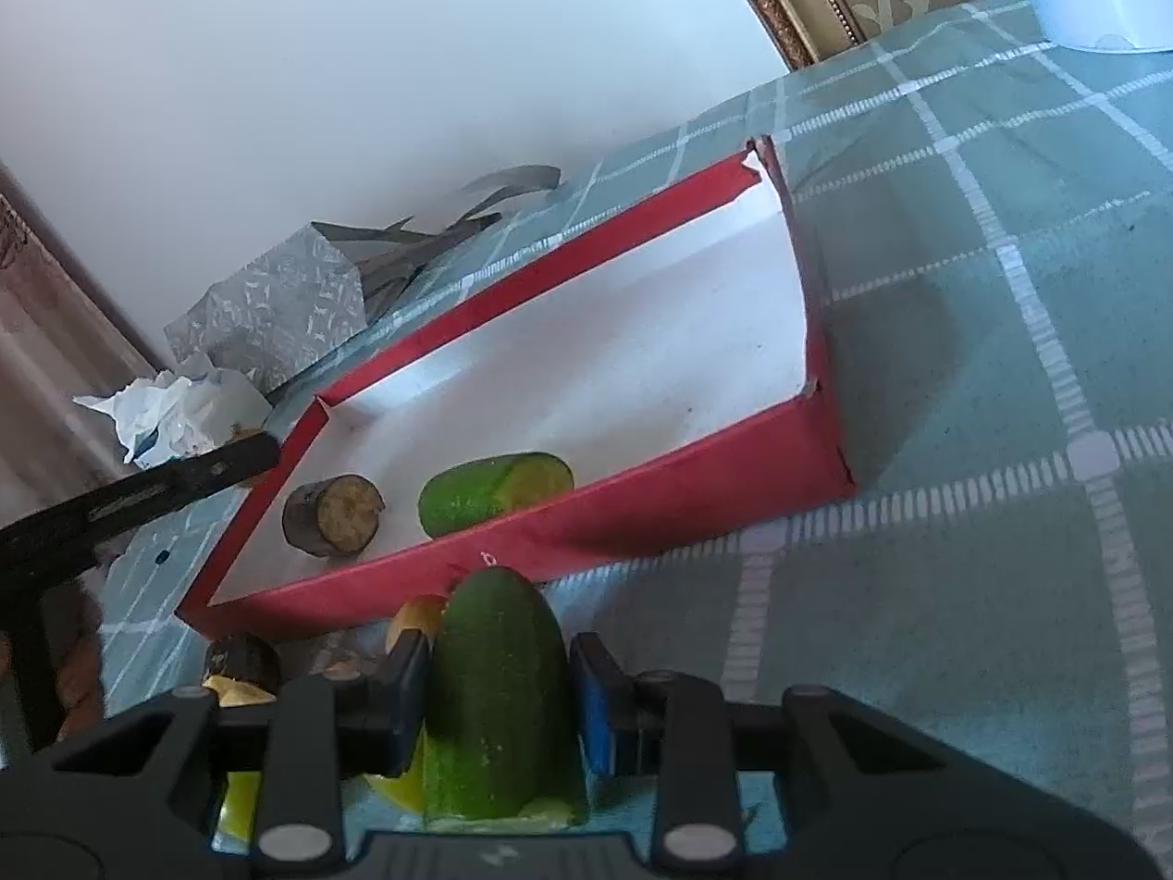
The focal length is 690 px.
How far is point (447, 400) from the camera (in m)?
0.378
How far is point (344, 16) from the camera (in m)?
0.705
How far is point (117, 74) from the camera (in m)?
0.843
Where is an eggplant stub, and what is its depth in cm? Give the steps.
Pixel: (335, 513)
Opposite edges: (283, 524), (382, 510)
Span in pixels = √((382 − 283)² + (524 − 510)²) = 100 px
True span ≈ 4.7 cm
Distance = focal length × true span / span in pixels = 690 × 4.7 / 100 = 32.4 cm
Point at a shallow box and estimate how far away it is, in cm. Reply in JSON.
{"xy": [668, 494], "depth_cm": 17.3}
